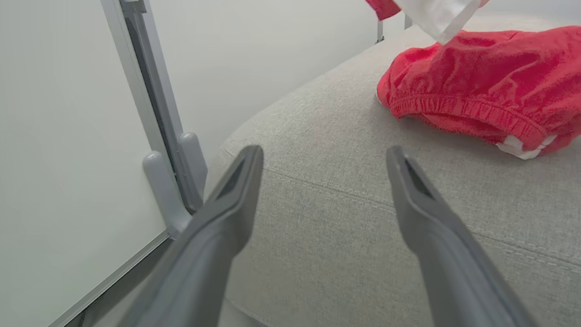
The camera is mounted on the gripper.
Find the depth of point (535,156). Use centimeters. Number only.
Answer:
24.6
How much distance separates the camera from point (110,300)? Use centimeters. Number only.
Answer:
65.7
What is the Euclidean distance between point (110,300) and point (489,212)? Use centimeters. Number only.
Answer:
67.8
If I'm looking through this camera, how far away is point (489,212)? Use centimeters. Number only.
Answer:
22.9
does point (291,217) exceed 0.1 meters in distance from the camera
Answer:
Yes
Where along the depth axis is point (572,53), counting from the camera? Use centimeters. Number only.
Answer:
21.2
